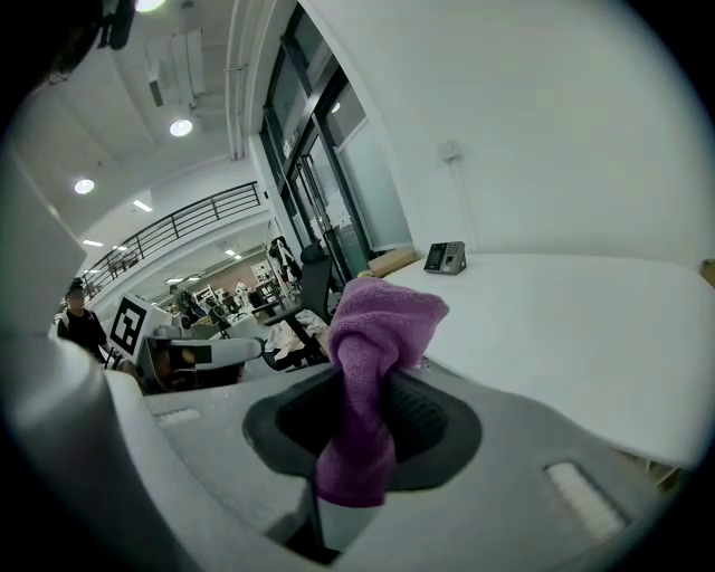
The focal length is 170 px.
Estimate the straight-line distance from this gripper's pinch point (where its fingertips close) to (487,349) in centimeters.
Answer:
28.7

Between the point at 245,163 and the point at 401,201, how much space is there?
19.017 ft

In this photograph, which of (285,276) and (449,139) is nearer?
(449,139)

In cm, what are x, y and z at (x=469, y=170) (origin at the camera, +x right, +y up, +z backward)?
(49.4, 50.7, -59.9)

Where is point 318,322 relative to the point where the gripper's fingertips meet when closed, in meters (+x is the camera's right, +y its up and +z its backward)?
(-0.295, -0.238, -1.102)

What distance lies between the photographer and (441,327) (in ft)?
1.195

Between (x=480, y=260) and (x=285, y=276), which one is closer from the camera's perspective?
(x=480, y=260)

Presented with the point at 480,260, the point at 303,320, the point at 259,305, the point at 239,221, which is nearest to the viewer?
the point at 480,260

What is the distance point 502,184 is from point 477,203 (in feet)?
0.464

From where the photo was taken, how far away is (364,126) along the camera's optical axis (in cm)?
126.2

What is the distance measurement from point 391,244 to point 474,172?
3.747 ft

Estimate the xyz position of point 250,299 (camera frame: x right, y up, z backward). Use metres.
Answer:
(-2.512, -0.394, -3.490)

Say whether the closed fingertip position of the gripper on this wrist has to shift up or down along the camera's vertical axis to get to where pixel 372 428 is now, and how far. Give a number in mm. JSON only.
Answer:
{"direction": "down", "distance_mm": 38}

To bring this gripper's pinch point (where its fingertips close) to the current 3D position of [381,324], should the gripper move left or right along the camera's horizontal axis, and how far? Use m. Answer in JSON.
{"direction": "right", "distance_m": 0.020}

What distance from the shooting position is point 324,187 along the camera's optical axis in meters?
2.241

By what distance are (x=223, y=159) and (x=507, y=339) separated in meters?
6.784

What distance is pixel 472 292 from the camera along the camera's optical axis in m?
0.443

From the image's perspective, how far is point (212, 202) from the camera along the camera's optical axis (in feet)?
11.904

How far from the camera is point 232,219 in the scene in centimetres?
396.2

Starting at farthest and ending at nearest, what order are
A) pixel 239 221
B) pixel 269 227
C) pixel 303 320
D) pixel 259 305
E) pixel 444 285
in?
pixel 269 227 → pixel 239 221 → pixel 259 305 → pixel 303 320 → pixel 444 285

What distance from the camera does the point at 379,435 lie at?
87mm

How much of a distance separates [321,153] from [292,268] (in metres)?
2.440

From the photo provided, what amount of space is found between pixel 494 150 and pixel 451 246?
462 mm

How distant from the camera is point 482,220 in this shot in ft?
2.167

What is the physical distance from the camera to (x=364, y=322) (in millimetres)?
99

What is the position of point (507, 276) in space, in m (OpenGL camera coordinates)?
(0.460, 0.020, -0.428)

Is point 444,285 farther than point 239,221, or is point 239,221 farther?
point 239,221
